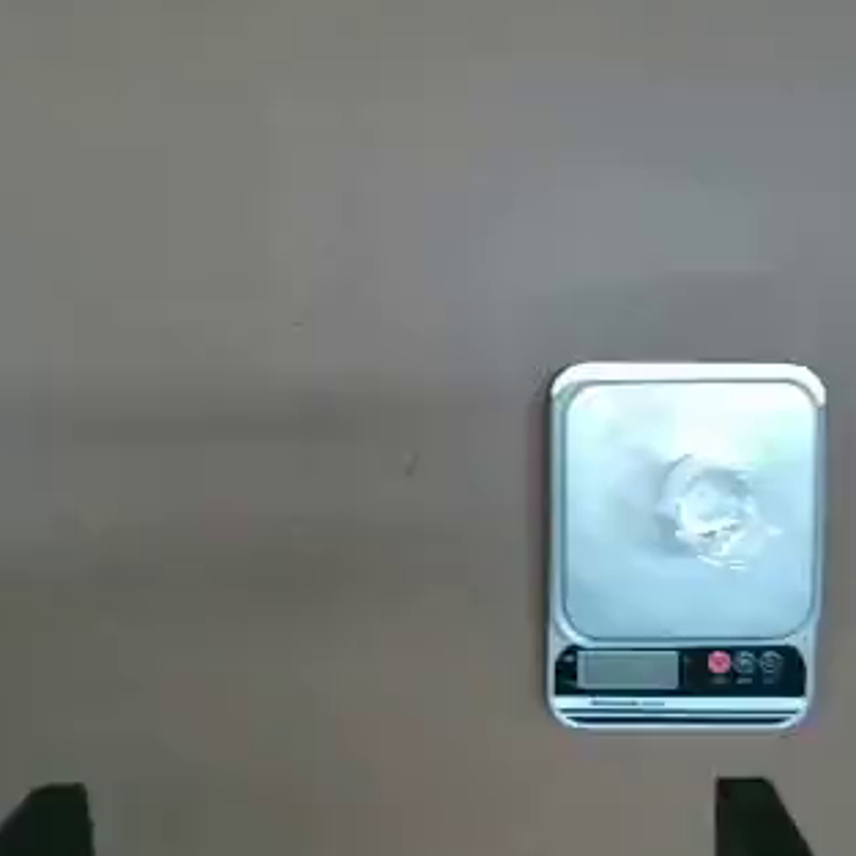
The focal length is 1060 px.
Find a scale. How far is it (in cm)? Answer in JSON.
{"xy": [690, 466], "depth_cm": 55.7}
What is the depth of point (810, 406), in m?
0.554
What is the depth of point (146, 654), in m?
0.601
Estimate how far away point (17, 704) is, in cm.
60.4
